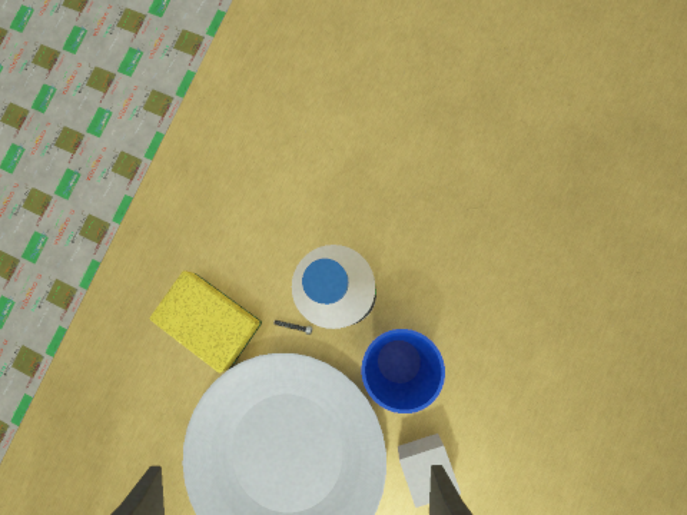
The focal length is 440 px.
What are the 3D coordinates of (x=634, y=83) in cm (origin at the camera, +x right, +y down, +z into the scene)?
(29.7, -17.7, 45.4)

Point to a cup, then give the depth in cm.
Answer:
(402, 371), 43.2 cm

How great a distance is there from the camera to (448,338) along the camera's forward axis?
436 mm

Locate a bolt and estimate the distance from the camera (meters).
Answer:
[294, 326], 0.444 meters

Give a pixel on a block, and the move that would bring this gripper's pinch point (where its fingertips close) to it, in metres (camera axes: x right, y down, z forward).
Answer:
(420,465), offset (0.084, 0.097, 0.225)

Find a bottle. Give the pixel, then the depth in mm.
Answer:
(332, 286), 286 mm

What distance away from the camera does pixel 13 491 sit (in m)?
0.452

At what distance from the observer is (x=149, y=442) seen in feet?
1.467

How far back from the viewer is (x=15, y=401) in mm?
1395

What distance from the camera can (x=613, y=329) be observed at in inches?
16.71

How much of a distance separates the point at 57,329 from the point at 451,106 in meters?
1.469

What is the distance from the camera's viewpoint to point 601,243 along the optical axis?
43.6 cm

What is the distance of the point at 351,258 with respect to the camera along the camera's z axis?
32.6 cm

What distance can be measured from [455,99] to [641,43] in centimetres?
19.5

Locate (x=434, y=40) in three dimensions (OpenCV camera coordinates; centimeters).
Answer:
(9.9, -23.5, 47.9)

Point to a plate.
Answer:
(284,442)

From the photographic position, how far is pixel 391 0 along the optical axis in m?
0.490

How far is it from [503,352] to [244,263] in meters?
0.276

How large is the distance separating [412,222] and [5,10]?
1.961 m

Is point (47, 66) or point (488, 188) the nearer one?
point (488, 188)

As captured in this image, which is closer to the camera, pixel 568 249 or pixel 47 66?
pixel 568 249

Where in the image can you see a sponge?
[205,321]
